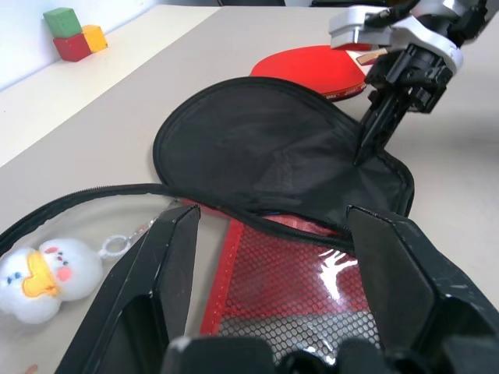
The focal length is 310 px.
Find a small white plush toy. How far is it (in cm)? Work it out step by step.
Location: (58, 273)
Endpoints: (51, 240), (51, 317)
Size in pixels = 317 - 240 = 77 px
Real size ≈ 5.2 cm
Depth = focal length * real size / size in pixels = 310 * 5.2 / 77 = 20.9 cm
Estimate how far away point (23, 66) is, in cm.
52.3
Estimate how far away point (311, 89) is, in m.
0.375
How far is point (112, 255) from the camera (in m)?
0.242
